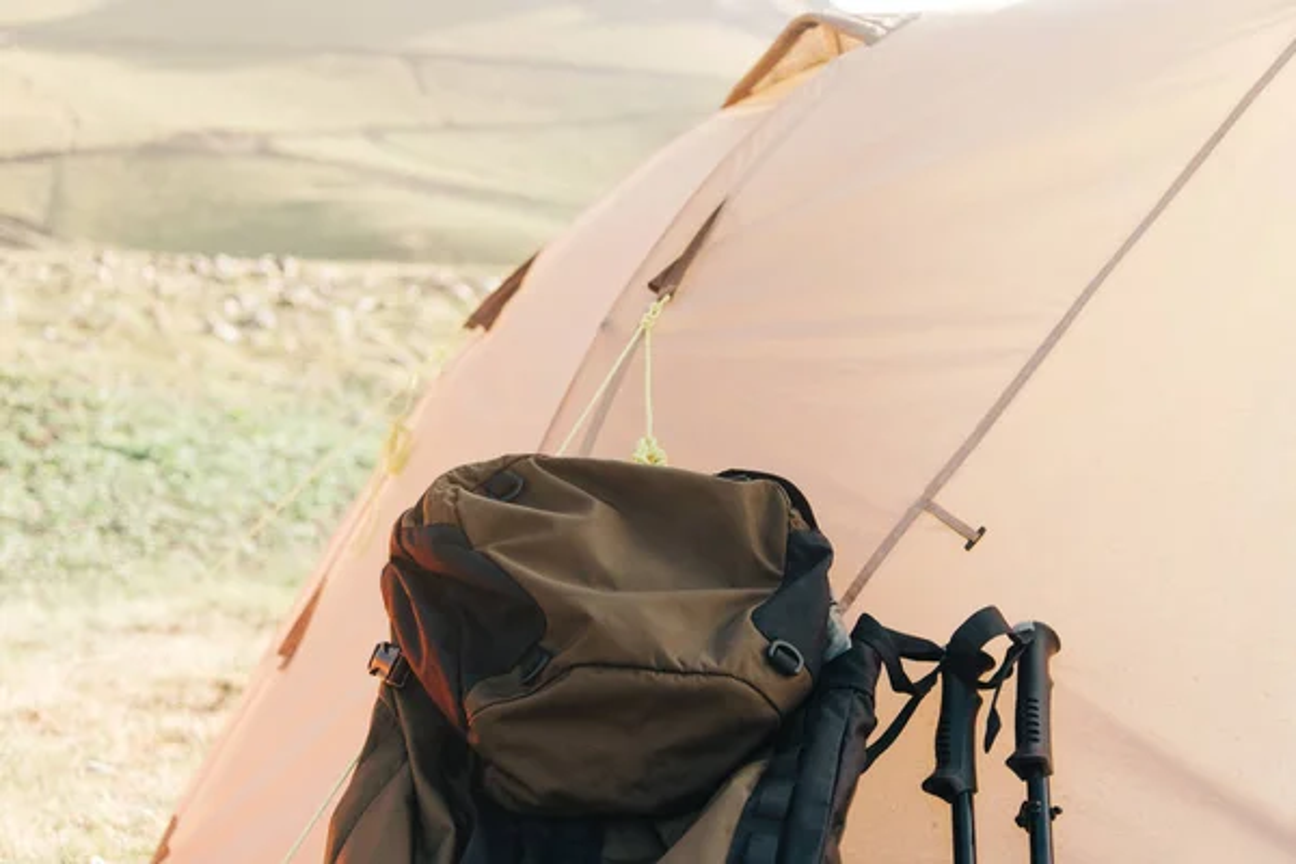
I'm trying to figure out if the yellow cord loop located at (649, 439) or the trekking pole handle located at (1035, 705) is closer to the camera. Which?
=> It looks like the trekking pole handle is nearer.
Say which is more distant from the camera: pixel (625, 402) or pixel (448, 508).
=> The farther one is pixel (625, 402).
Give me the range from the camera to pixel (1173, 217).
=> It's roughly 2.0m from the lens.
